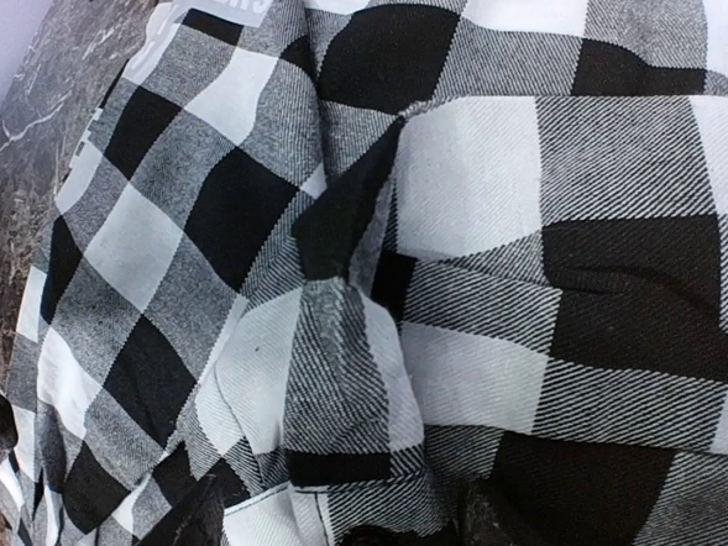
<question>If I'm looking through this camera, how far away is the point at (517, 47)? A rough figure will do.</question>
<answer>About 11 cm.</answer>
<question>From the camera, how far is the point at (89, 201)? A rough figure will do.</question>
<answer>It's about 16 cm away.</answer>
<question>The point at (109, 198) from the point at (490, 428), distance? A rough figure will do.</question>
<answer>It comes to 16 cm.</answer>
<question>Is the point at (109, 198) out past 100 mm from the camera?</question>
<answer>yes</answer>
